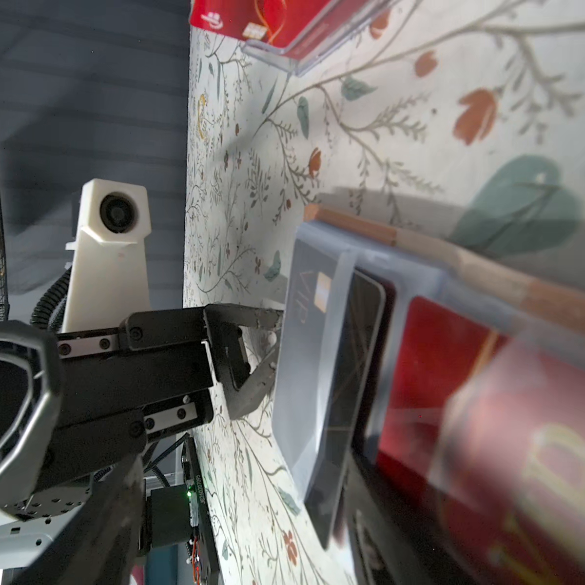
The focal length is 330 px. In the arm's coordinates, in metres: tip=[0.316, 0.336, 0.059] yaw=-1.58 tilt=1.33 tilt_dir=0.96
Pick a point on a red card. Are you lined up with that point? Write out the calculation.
Red card: pixel (543, 471)
Where the gripper would land if lowered vertically: (330, 460)
Offset right in the image ≈ 0.056 m
Offset up in the image ≈ 0.017 m, ignoring height (the point only appears below the landing spot because of the viewpoint)
Image right, in the arm's axes = (cos(yaw), sin(yaw)) = (cos(-1.58), sin(-1.58)) = (-0.009, -1.000)
Image up, in the arm's axes = (-sin(yaw), cos(yaw)) = (1.000, -0.009)
Move = offset right * image right + offset up * image up = 0.056 * (-0.009, -1.000) + 0.017 * (1.000, -0.009) = (0.016, -0.056) m
New position = tip + move = (0.316, 0.336) + (0.016, -0.056) = (0.332, 0.280) m
Distance to move = sqrt(0.016^2 + (-0.056)^2) = 0.058 m
Lined up (within 0.02 m)? 0.058 >= 0.02, so no
